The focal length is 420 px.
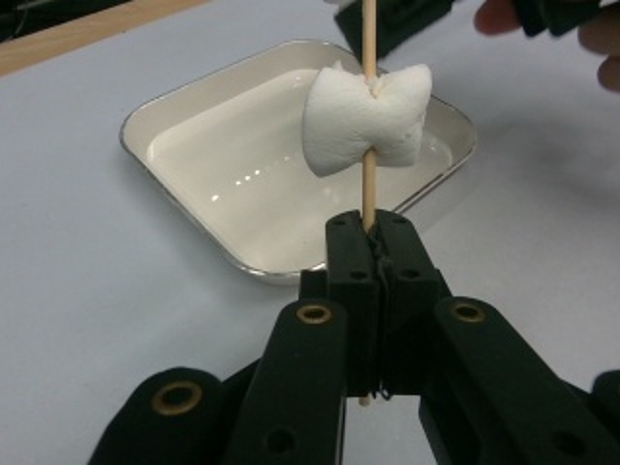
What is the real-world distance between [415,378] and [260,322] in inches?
4.13

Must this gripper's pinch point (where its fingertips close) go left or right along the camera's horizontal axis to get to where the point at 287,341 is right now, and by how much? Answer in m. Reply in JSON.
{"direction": "left", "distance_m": 0.017}

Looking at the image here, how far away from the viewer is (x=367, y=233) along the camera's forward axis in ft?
0.33

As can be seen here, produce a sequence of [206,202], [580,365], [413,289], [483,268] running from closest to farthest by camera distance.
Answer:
[413,289], [580,365], [483,268], [206,202]

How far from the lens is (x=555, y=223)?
0.20 metres

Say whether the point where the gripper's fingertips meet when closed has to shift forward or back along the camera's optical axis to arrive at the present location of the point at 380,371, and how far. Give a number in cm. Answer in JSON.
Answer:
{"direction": "back", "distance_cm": 3.2}

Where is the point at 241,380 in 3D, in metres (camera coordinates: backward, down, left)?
(-0.066, 0.023, 0.011)

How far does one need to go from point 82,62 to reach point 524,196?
1.011ft

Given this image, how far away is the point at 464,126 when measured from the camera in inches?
8.82

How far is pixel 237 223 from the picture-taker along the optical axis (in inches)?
8.16

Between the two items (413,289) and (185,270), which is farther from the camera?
(185,270)

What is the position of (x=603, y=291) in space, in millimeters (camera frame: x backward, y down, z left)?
(-179, 26, -129)

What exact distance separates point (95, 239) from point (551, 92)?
0.29 m

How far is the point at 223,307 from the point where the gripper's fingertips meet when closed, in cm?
8.8

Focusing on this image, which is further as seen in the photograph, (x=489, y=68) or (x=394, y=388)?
(x=489, y=68)

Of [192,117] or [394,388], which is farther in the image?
[192,117]

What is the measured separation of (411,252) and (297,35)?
287 millimetres

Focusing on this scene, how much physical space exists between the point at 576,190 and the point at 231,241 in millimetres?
180

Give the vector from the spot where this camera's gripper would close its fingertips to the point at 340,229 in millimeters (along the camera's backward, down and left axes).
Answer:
(13, -8, 7)

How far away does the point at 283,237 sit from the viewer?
20.1 centimetres

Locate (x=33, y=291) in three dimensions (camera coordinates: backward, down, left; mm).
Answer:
(-189, 26, 122)

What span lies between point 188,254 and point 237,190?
4.3cm

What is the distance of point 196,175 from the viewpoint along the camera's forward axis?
0.23 m

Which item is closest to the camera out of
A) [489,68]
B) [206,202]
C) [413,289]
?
[413,289]

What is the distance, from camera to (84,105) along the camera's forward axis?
27.5 cm

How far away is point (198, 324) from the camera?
0.577 feet

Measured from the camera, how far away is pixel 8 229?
0.21 metres
